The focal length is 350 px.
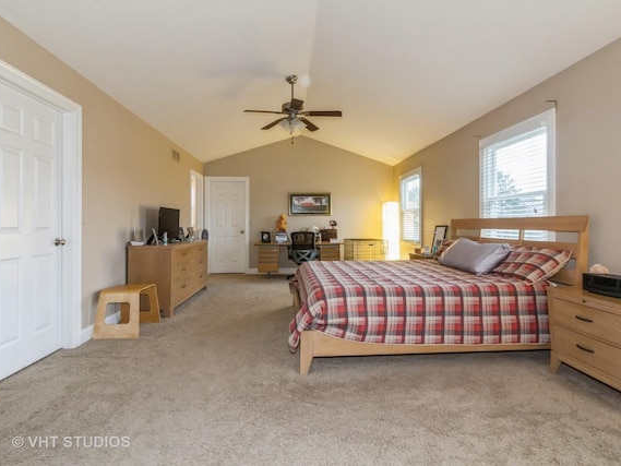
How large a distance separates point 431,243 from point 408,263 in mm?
1639

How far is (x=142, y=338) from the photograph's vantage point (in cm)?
329

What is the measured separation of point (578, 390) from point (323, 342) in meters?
1.64

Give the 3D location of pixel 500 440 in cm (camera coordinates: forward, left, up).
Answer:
(165, -91, -99)

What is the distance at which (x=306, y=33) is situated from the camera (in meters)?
3.45

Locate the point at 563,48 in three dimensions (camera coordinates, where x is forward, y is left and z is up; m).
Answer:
(2.63, -1.94, 1.41)

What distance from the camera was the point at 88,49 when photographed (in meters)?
2.84

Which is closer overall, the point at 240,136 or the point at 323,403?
the point at 323,403

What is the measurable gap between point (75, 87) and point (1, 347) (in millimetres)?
2095

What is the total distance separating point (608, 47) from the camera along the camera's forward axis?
248cm

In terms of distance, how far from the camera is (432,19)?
2685 millimetres

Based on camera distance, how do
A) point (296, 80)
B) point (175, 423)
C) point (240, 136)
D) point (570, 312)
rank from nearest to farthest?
1. point (175, 423)
2. point (570, 312)
3. point (296, 80)
4. point (240, 136)

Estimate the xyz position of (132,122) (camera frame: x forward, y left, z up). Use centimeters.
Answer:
(415, 204, 127)

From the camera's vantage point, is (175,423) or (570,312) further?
(570,312)

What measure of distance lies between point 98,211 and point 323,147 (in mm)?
4910

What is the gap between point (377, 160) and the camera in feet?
24.7

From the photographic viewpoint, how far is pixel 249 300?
493cm

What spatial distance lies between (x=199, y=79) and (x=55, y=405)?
3156 millimetres

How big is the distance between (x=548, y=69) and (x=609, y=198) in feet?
4.03

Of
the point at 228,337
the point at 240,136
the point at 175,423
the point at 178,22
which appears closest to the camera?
the point at 175,423

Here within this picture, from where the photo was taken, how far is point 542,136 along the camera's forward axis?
10.4ft

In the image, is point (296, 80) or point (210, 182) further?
point (210, 182)

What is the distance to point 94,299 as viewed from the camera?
11.2 feet
